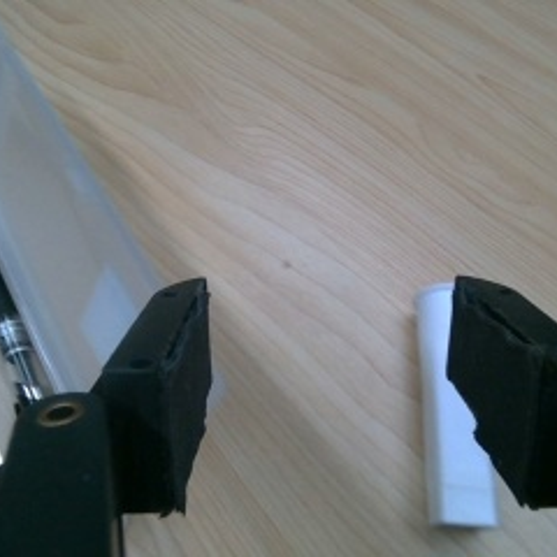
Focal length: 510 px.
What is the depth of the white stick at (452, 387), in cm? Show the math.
True size ~ 8.8 cm
Edge pixels: (445, 283), (463, 526)
Apparent size = sqrt((463 - 445)**2 + (526 - 283)**2) = 244 px
Depth = focal length * true size / apparent size = 510 * 8.8 / 244 = 18.4 cm
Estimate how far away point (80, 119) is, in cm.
28.3
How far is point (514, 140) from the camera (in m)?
0.282
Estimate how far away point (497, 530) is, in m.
0.180
